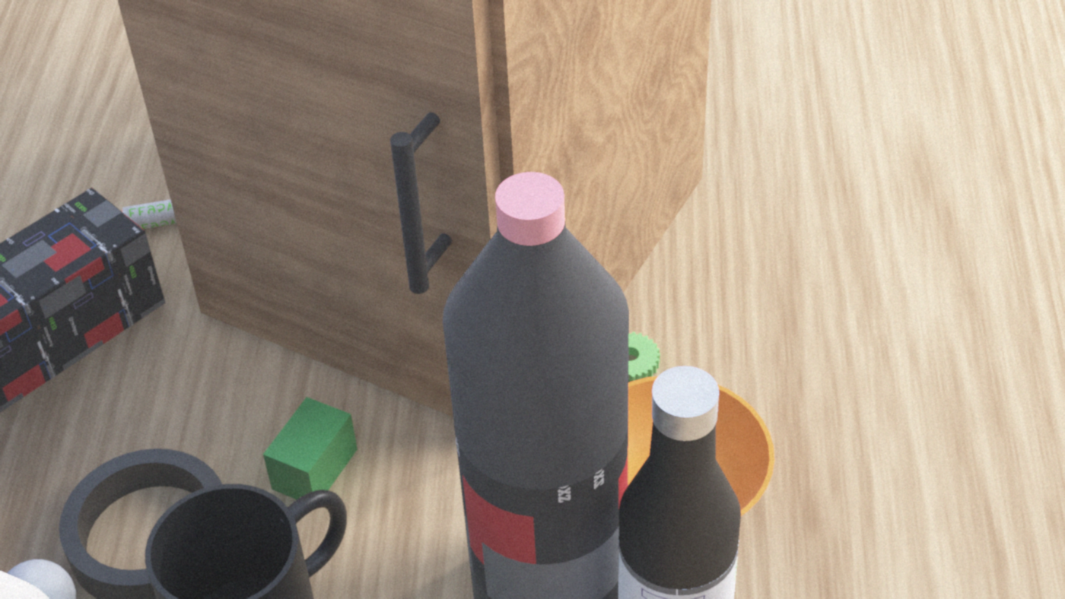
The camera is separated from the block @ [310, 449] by 100 cm.
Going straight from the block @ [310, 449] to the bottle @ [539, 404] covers 26 cm.
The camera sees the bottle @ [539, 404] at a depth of 78 cm.
